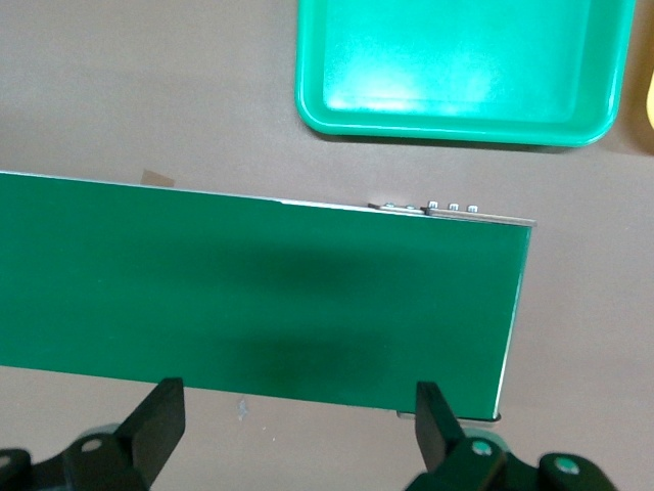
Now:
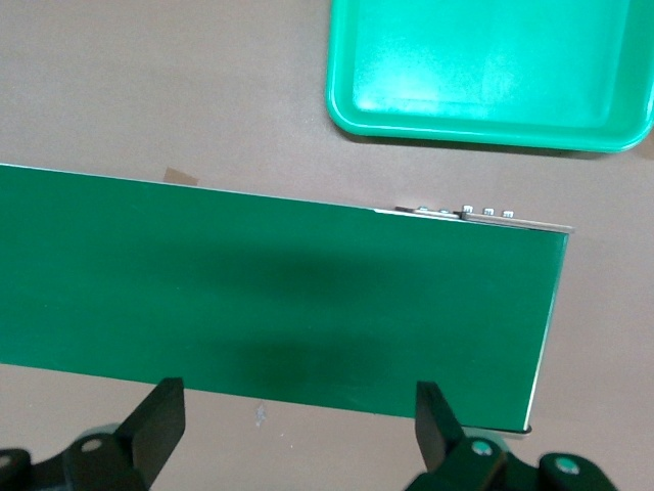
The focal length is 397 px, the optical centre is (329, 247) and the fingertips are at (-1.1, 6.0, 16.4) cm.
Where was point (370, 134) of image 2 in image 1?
[340, 133]
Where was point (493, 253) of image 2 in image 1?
[457, 247]
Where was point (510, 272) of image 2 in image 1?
[475, 265]
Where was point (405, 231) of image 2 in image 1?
[381, 228]
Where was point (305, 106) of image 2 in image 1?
[276, 107]
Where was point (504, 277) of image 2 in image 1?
[469, 270]
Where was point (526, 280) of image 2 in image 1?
[491, 273]
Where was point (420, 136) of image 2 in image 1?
[389, 134]
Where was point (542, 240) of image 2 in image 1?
[504, 234]
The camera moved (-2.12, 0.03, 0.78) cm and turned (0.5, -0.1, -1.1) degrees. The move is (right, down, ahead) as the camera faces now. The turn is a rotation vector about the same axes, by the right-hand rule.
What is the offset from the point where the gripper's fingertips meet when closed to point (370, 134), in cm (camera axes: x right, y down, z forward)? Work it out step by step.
Match in image 1: (340, 133)
Lens distortion: small
With the camera's turn undone = (340, 133) rotated by (-0.5, 0.1, 1.1) degrees = (343, 137)
Disparity in x = 343 - 370 = -27 px
Pixels from centre = 343 - 329 = 14 px
Depth = (focal length * move right - pixels from centre * move ahead) / disparity = (397 * (-2.12) - 14 * 0.78) / (-27) = (-841.64 - 10.92) / (-27) = -852.56 / (-27) = 31.6 cm
Right of the camera = (x - centre x) * depth / focal length = (370 - 329) * 31.6 / 397 = 3.3 cm
Down from the camera = (y - centre y) * depth / focal length = (134 - 247) * 31.6 / 397 = -9.0 cm
From the fingertips = (right, down, depth) - fingertips = (3.3, -9.0, 31.6) - (-1.1, 6.0, 16.4) = (4.4, -15.0, 15.2) cm
If I closed now, would that point be between the fingertips? no
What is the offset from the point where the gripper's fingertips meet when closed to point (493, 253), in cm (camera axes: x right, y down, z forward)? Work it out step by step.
Match in image 1: (457, 247)
Lens distortion: small
With the camera's turn undone = (457, 247) rotated by (-0.5, 0.1, 1.1) degrees = (458, 253)
Disparity in x = 458 - 493 = -35 px
Pixels from centre = 458 - 329 = 129 px
Depth = (focal length * move right - pixels from centre * move ahead) / disparity = (397 * (-2.12) - 129 * 0.78) / (-35) = (-841.64 - 100.62) / (-35) = -942.26 / (-35) = 26.9 cm
Right of the camera = (x - centre x) * depth / focal length = (493 - 329) * 26.9 / 397 = 11.1 cm
Down from the camera = (y - centre y) * depth / focal length = (253 - 247) * 26.9 / 397 = 0.4 cm
From the fingertips = (right, down, depth) - fingertips = (11.1, 0.4, 26.9) - (-1.1, 6.0, 16.4) = (12.2, -5.6, 10.5) cm
If I closed now, would that point be between the fingertips? no
